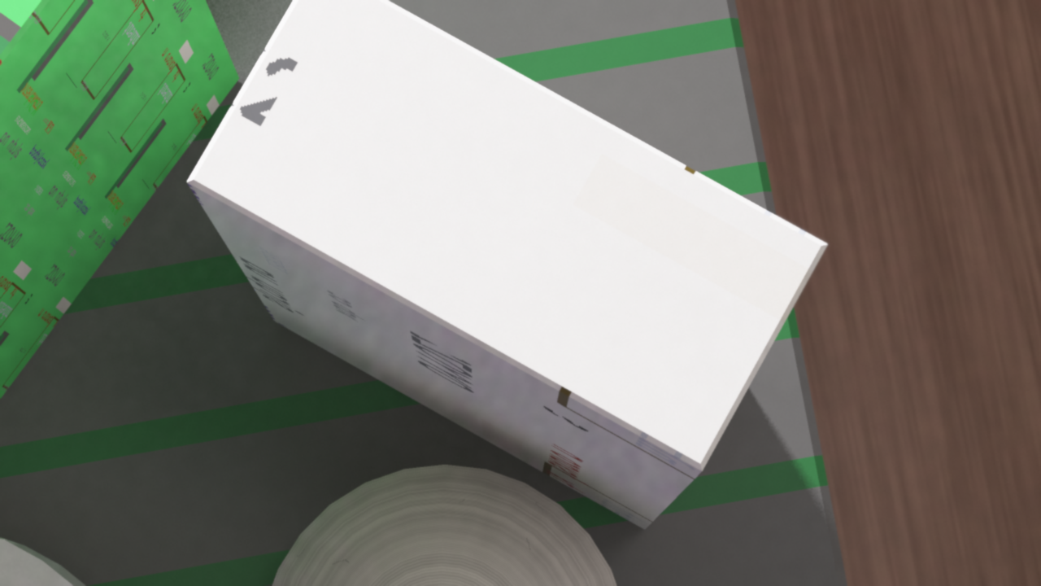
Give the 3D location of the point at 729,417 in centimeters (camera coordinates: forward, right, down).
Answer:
(42.6, 3.1, 1.8)

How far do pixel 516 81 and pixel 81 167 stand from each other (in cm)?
12.9

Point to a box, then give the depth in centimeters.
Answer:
[498, 251], 42.9 centimeters

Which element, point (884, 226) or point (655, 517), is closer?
point (655, 517)

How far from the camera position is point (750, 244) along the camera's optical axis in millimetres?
429

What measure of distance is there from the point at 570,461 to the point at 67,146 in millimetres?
108

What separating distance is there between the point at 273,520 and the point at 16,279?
8.4 cm

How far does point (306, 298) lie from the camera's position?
0.507m

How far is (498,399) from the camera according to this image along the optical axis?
19.39 inches

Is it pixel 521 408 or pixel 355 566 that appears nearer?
pixel 521 408

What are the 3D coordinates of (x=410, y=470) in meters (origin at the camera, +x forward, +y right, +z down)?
(0.552, -0.021, 0.034)

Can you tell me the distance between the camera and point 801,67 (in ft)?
4.669

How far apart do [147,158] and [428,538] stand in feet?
0.339

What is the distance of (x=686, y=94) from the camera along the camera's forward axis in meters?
0.606

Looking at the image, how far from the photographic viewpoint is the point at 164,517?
594 mm

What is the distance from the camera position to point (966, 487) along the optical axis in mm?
1396

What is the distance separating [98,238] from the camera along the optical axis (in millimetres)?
582

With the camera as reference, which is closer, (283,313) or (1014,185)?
(283,313)
